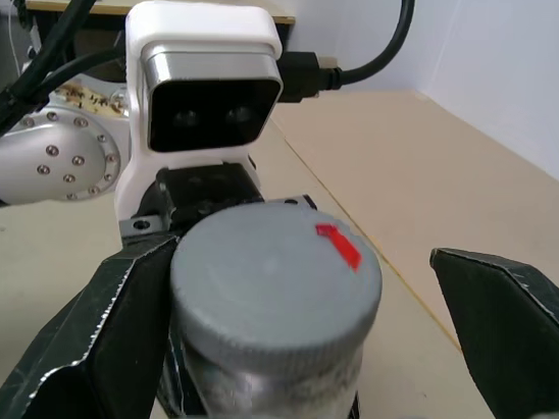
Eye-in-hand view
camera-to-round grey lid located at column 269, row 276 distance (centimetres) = 8.6
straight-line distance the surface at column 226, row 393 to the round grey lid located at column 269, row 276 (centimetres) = 2.5
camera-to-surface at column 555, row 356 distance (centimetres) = 6.2
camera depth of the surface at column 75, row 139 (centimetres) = 20.3
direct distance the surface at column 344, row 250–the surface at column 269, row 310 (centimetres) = 2.5
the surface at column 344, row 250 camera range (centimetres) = 9.4
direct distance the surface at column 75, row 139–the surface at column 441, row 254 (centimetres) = 18.3
